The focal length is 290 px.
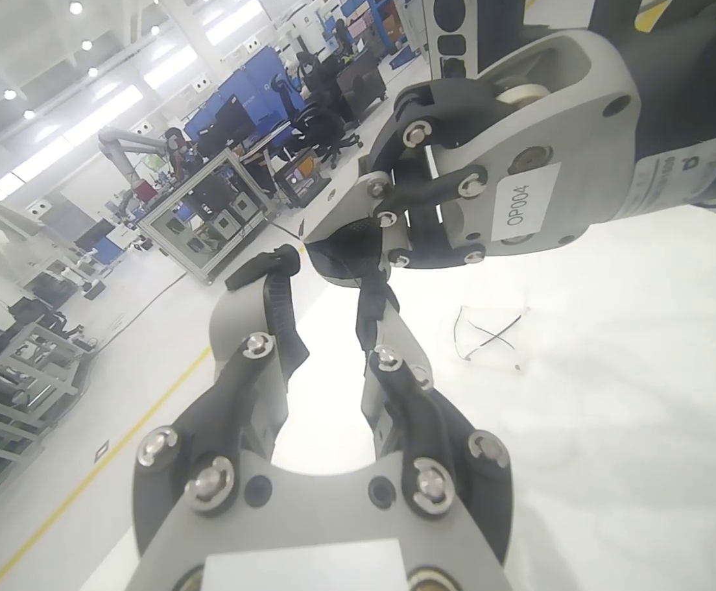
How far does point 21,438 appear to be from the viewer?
2503 millimetres

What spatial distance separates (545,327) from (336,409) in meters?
0.289

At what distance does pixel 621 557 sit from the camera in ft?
0.785

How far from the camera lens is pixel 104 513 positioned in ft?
4.932

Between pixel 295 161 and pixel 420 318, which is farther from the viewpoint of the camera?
pixel 295 161

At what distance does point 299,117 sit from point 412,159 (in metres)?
3.965

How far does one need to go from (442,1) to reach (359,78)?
14.900 ft

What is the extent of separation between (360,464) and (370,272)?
0.315 m

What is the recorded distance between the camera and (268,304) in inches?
4.18

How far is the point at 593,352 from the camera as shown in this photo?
33.3 cm

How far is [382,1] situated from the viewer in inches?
161.65

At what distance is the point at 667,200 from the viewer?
0.106 metres

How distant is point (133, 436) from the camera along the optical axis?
6.103 feet

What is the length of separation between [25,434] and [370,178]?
422.5 centimetres

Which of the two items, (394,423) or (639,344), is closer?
(394,423)

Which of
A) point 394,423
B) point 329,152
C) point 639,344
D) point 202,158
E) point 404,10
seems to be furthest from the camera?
point 404,10

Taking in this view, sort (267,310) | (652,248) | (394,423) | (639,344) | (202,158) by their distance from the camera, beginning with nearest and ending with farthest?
(394,423) → (267,310) → (639,344) → (652,248) → (202,158)

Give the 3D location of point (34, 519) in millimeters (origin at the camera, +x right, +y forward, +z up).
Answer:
(-2231, 1769, -1538)

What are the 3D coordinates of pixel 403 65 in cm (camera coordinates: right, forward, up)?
(65.1, 445.6, 353.2)

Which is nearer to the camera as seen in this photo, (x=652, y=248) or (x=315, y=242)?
(x=315, y=242)

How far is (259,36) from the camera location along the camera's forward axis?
4714 mm

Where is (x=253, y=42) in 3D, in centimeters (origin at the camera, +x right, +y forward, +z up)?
(-181.6, 462.1, 432.7)

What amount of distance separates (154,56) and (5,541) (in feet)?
22.920
